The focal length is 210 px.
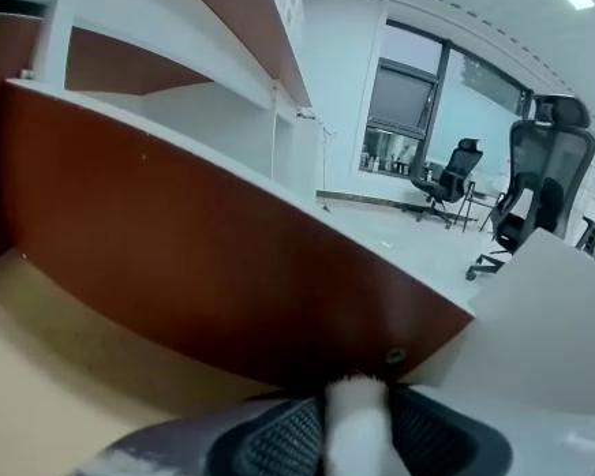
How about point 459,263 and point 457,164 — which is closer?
point 459,263

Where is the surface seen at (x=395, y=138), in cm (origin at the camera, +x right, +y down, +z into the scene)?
(121.1, -137.5, 247.3)

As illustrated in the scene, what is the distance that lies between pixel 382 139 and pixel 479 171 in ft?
5.21

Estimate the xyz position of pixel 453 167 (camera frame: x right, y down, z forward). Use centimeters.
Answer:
(179.0, -94.7, 201.5)

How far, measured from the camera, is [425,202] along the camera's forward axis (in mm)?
2459

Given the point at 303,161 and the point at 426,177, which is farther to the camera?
the point at 426,177

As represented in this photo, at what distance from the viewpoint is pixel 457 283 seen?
93.9 centimetres

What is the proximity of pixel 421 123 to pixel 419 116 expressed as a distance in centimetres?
9.3

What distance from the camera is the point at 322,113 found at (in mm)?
2210

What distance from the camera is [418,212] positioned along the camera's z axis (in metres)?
2.44

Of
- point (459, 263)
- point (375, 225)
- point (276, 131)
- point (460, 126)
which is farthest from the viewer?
point (460, 126)

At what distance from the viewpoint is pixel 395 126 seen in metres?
2.41

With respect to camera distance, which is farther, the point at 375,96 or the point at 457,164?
the point at 375,96

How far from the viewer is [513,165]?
0.75 meters

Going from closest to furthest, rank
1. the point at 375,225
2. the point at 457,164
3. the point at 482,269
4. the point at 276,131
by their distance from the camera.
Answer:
the point at 276,131 < the point at 482,269 < the point at 375,225 < the point at 457,164

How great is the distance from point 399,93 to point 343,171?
129.9 centimetres

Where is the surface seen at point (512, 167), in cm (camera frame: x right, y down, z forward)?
(113.3, -47.3, 75.7)

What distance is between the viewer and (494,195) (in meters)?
1.92

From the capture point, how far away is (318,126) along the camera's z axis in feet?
4.07

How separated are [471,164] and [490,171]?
3.755 feet

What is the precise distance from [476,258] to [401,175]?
1.59 m

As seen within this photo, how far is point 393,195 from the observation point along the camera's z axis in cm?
249.0

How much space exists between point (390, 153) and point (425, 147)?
483 mm
